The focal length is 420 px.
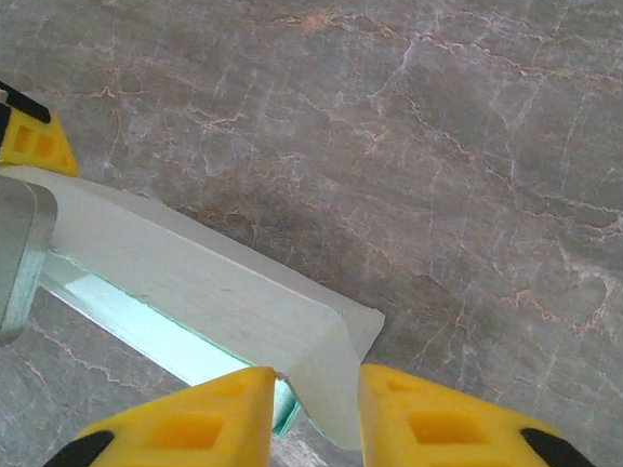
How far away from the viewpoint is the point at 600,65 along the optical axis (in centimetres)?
20.6

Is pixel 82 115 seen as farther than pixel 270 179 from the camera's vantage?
Yes

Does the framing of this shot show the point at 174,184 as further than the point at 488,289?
Yes

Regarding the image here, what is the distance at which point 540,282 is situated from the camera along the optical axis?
0.668ft

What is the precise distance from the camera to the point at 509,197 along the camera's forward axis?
211 millimetres

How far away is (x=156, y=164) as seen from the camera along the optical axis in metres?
0.272

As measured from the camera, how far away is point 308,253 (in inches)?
9.36

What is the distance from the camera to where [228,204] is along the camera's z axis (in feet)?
0.836

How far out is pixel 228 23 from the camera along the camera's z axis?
268 mm

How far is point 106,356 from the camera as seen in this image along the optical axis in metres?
0.268

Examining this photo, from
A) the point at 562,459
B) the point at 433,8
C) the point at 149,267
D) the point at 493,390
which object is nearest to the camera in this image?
the point at 562,459

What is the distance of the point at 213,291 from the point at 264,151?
0.484ft

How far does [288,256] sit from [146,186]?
0.108 m

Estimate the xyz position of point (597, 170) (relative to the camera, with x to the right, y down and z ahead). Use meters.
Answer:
(0.138, -0.031, 0.202)

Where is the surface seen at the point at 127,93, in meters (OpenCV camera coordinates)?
(-0.126, -0.095, 0.285)

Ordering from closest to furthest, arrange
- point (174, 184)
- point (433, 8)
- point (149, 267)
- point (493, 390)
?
1. point (149, 267)
2. point (493, 390)
3. point (433, 8)
4. point (174, 184)

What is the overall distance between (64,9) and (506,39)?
0.308 meters

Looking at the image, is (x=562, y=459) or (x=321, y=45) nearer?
(x=562, y=459)

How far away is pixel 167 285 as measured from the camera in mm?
119

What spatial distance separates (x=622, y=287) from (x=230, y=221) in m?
0.204

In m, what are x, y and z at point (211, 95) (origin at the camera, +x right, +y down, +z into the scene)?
(-0.063, -0.087, 0.266)

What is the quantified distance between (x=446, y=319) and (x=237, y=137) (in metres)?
0.159

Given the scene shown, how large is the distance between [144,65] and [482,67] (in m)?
0.215
